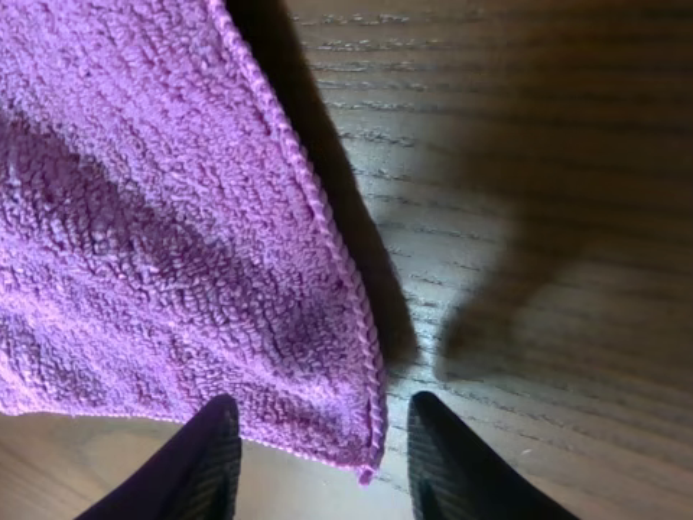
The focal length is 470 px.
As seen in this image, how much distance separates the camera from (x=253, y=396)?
0.120 meters

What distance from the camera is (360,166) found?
88mm

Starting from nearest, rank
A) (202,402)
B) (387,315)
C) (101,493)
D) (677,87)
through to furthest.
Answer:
(677,87) < (387,315) < (202,402) < (101,493)

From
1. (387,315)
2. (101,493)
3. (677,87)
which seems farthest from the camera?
(101,493)

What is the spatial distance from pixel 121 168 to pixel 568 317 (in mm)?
97

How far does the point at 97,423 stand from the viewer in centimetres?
16.9

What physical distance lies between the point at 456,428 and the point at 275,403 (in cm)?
5.5

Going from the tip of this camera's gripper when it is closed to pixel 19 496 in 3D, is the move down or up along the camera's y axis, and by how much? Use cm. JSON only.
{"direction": "down", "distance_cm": 9.0}

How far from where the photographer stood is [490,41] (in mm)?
72

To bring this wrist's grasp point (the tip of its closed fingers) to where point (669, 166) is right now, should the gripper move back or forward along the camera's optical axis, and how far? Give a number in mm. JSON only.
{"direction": "back", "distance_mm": 23}

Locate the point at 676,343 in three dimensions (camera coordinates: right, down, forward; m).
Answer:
(0.056, 0.014, 0.083)

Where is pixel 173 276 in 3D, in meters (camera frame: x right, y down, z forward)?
(-0.039, 0.004, 0.102)

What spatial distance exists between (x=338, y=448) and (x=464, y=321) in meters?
0.044

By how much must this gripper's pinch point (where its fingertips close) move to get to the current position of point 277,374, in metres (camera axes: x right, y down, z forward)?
(-0.009, -0.009, 0.010)

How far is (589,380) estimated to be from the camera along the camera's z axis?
9.1cm

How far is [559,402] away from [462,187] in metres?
0.048

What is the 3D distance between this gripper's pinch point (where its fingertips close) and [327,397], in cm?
1.4

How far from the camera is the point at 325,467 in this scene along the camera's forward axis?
5.17 inches

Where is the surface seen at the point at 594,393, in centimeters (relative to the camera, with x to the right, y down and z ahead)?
(4.7, 2.6, 9.2)

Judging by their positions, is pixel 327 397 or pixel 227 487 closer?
pixel 227 487

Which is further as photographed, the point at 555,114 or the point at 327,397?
the point at 327,397

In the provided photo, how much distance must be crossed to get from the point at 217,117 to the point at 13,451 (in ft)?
0.712

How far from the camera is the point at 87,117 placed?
9.9 cm

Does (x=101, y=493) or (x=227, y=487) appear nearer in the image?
(x=227, y=487)

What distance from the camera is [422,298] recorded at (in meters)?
0.096

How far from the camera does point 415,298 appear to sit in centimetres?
9.7
